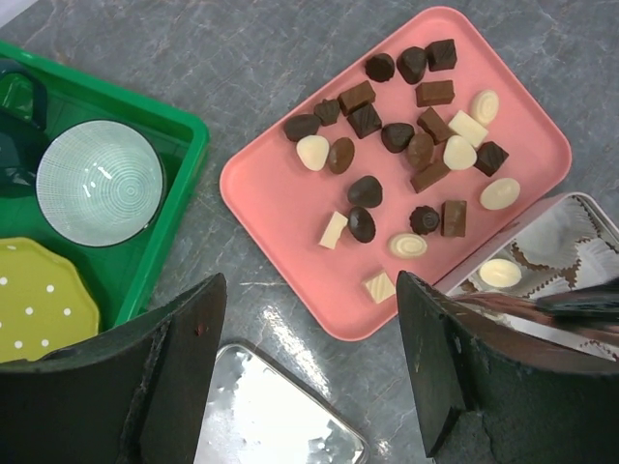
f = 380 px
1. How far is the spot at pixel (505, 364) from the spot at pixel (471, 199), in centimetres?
34.5 centimetres
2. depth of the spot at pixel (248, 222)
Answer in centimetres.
37.7 centimetres
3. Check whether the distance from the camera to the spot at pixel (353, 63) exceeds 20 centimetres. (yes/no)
yes
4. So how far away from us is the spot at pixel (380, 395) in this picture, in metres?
0.376 metres
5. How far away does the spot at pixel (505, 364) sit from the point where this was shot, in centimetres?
6.5 centimetres
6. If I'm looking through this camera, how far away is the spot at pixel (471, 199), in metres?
0.381 metres
